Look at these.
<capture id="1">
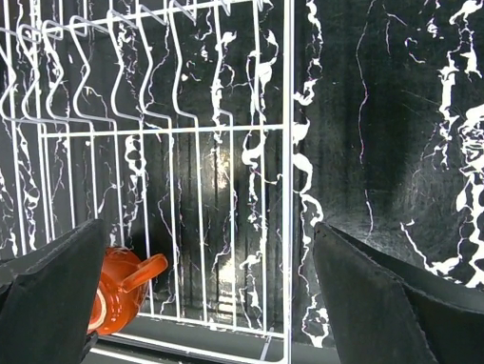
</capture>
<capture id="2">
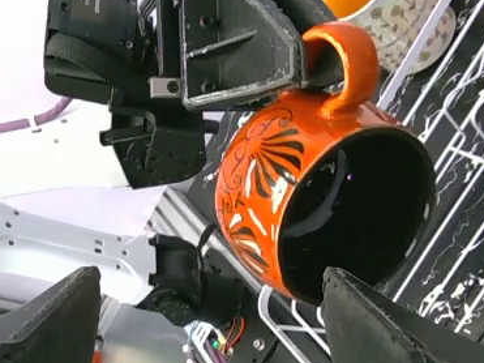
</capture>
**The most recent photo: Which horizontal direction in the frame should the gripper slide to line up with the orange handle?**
right

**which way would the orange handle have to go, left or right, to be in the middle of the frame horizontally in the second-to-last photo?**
right

